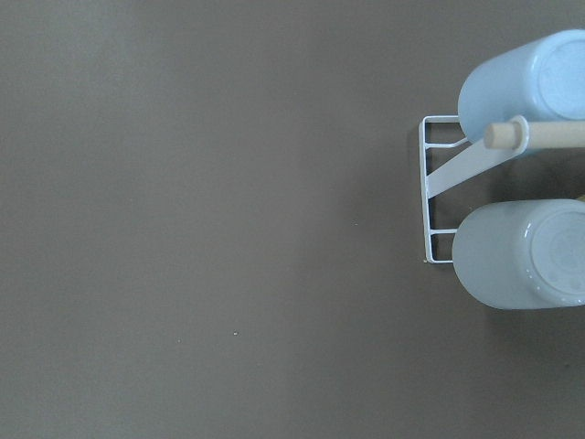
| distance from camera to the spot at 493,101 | 10.5 inches |
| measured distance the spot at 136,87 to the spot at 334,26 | 7.8 inches |
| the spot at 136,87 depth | 16.0 inches |
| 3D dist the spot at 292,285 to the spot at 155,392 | 6.1 inches |
